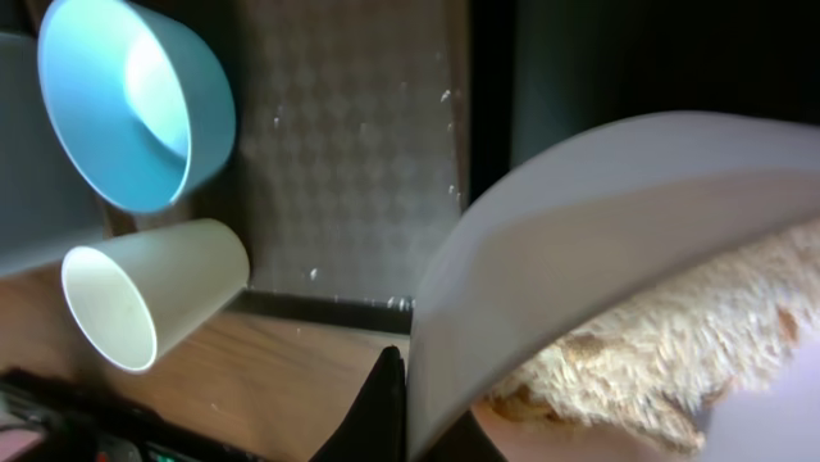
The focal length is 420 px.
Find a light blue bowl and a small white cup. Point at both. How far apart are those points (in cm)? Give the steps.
Light blue bowl: pixel (135, 87), depth ≈ 27.6 cm
Small white cup: pixel (151, 281), depth ≈ 22.0 cm
Offset in the image plane ≈ 13.1 cm
Depth offset = 27.6 - 22.0 = 5.6 cm
Straight-line distance = √(offset in the image plane² + depth offset²) = √(13.1² + 5.6²) = 14.2 cm
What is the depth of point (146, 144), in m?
0.283
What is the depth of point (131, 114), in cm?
28.1
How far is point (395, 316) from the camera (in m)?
0.250
